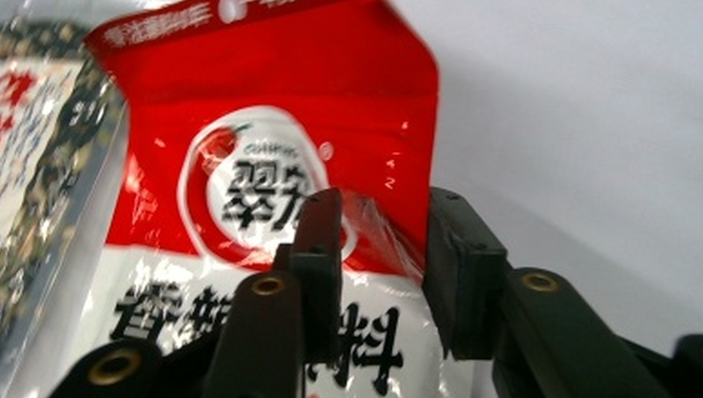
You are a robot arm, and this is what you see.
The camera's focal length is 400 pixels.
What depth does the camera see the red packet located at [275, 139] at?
Around 15.3 cm.
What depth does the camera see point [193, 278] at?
Around 14.9 cm.
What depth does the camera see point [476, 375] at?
Around 11.8 cm.
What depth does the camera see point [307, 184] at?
Around 14.2 cm.
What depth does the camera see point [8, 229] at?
Around 17.6 cm.
